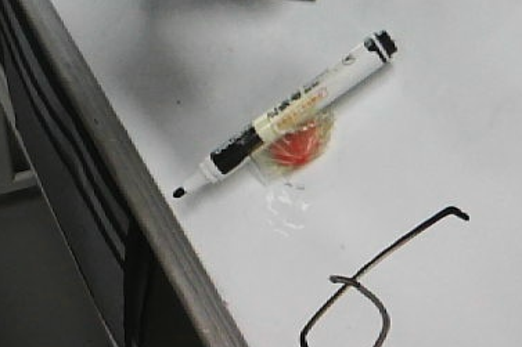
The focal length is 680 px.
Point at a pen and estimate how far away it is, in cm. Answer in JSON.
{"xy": [374, 53], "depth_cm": 34.7}
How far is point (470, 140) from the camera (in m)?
0.332
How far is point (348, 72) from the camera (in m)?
0.352
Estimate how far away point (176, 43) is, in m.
0.420
